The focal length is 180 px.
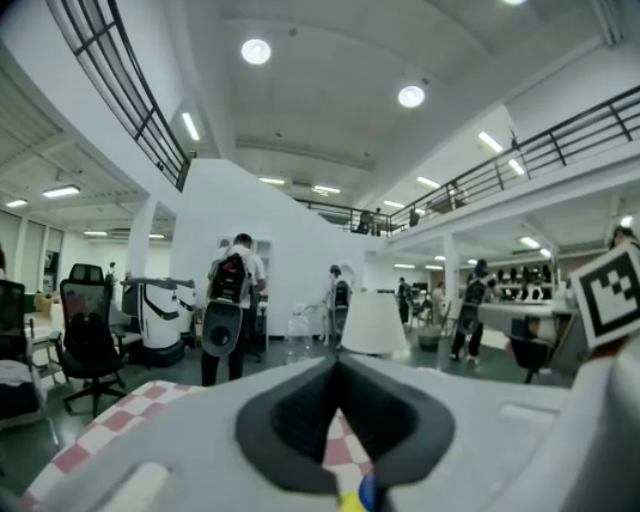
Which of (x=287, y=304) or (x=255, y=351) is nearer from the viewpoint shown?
(x=255, y=351)

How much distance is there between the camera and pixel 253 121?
13.939 ft

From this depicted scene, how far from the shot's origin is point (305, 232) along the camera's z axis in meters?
3.305

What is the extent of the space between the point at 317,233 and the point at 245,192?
1523 millimetres

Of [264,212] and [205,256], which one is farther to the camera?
[264,212]

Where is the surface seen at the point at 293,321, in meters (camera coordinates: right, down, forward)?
(-0.072, 0.175, 0.464)

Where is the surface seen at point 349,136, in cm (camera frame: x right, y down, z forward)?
(82.8, -349.1, 474.5)

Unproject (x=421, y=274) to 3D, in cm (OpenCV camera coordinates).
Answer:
(385.8, 67.2, 623.1)

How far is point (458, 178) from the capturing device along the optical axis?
3041 millimetres

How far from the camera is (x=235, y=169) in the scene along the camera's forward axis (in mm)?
3093

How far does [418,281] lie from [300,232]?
5.110 m

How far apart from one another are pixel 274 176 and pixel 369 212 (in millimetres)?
3829

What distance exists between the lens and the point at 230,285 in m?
1.378

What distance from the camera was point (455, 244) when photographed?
3250 millimetres

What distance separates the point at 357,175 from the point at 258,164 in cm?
349.6

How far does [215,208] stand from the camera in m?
2.915

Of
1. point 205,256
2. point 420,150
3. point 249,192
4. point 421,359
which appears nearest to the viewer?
point 421,359

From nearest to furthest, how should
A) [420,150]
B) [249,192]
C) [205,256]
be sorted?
[205,256] < [249,192] < [420,150]

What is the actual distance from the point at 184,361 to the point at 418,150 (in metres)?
6.212

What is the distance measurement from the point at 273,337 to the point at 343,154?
5.641 meters

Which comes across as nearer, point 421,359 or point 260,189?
point 421,359

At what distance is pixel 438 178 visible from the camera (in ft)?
17.101

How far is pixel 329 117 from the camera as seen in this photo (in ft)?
13.642
